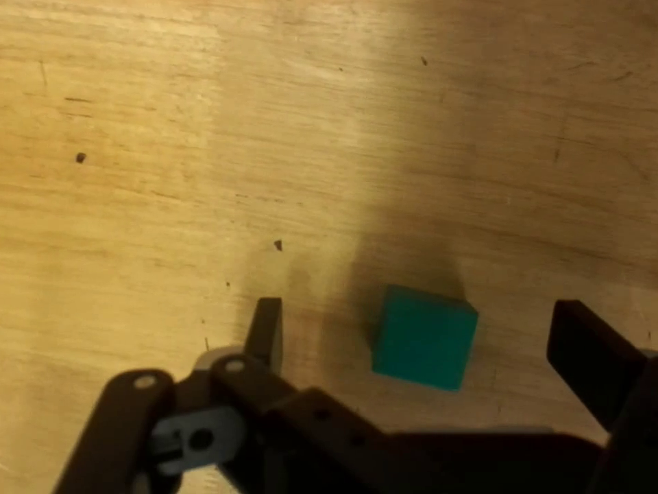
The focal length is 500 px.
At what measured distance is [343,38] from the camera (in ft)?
0.667

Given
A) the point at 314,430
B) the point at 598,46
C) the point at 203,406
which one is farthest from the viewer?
the point at 598,46

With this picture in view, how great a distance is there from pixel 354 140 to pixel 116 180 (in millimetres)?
103

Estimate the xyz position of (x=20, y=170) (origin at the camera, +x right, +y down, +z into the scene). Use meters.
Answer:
(-0.134, -0.033, 0.217)

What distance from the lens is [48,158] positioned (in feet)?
0.708

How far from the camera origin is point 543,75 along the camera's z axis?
20.0 centimetres

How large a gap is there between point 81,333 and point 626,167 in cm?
24.0

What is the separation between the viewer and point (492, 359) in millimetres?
213

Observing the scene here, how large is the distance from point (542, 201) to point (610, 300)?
5.0 cm

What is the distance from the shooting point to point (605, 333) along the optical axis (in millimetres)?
134

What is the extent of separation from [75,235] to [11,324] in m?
0.051

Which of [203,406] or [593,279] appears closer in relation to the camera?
[203,406]

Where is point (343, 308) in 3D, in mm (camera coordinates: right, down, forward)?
(6, 26, 215)

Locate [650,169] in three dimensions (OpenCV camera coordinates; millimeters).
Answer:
(128, -31, 201)

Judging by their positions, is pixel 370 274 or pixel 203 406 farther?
pixel 370 274

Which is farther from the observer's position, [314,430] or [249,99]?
[249,99]

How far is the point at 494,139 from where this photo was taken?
0.668ft

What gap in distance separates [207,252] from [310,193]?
5.2 cm

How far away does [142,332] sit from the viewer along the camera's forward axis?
0.726 feet

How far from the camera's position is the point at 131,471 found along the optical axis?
0.082 meters

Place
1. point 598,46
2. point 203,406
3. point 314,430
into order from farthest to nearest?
point 598,46 → point 203,406 → point 314,430

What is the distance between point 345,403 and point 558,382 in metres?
0.091

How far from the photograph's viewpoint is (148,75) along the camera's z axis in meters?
0.210
